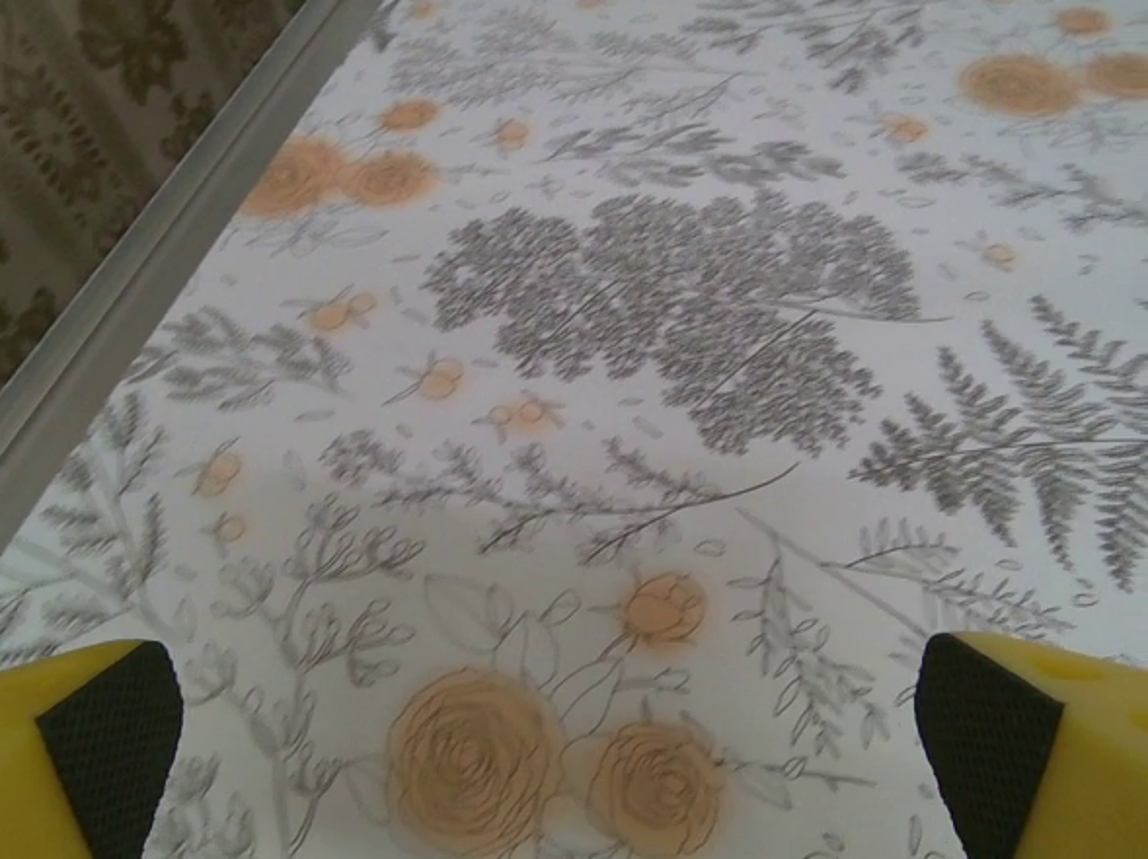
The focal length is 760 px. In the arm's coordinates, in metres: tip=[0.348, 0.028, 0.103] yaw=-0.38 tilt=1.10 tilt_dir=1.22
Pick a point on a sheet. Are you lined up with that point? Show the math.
Sheet: at (661, 351)
Where the gripper would land if lowered straight down: (571, 797)
Error right in the picture ≈ 0.032 m
Error up in the picture ≈ 0.120 m
Picture right, in the arm's axes = (cos(yaw), sin(yaw)) = (cos(-0.38), sin(-0.38)) = (0.929, -0.371)
Picture up, in the arm's axes = (-sin(yaw), cos(yaw)) = (0.371, 0.929)
Move = error right * picture right + error up * picture up = 0.032 * (0.929, -0.371) + 0.120 * (0.371, 0.929) = (0.074, 0.100) m
New position = tip + move = (0.348, 0.028) + (0.074, 0.100) = (0.422, 0.128) m
Length of the move = sqrt(0.074^2 + 0.100^2) = 0.124 m
Lined up (within 0.02 m)? 0.124 >= 0.02, so no
